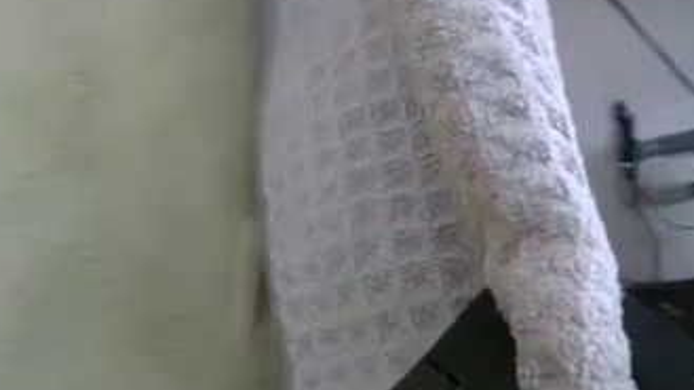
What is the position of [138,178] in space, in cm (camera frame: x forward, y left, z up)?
(21.9, 6.1, 0.5)

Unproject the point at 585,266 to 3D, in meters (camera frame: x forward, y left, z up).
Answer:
(0.084, -0.031, -0.009)

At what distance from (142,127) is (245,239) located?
0.161 feet

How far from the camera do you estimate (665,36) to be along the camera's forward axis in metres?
2.697

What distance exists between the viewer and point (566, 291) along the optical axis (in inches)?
3.15

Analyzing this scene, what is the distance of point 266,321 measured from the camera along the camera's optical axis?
0.794 feet

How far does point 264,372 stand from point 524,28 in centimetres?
16.4

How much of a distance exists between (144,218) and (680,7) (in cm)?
317.9

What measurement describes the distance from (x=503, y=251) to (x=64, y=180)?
151mm

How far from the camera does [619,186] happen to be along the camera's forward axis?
2284 mm

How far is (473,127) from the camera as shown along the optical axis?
101 millimetres

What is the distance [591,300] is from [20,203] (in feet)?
0.536

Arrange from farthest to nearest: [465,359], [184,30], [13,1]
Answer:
[184,30] > [13,1] > [465,359]

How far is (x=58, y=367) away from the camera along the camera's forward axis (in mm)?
198

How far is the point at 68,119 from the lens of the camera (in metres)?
0.207

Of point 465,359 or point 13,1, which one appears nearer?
point 465,359

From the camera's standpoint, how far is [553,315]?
0.078 metres

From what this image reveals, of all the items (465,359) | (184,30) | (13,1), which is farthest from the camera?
(184,30)

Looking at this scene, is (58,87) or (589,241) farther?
(58,87)

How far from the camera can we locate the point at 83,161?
20.9cm

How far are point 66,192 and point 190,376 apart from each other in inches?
2.58

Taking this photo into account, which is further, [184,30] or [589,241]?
[184,30]

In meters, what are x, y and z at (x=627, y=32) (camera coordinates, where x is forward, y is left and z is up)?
(2.485, -1.082, 0.631)
